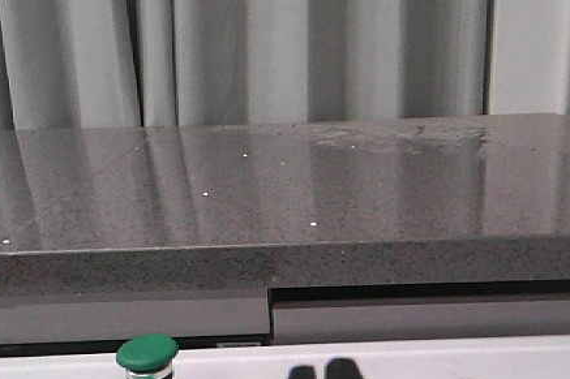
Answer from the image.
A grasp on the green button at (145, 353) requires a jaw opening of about 1.5 inches.
